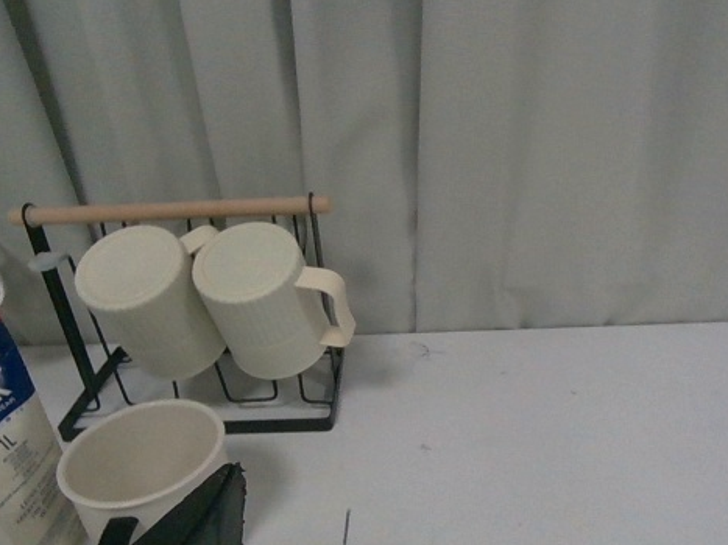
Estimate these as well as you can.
Measured against the claw, the cup @ (253, 277) lies left.
Ignoring sideways offset, the cup @ (253, 277) is ahead of the fingertips along the gripper's axis by 299mm.
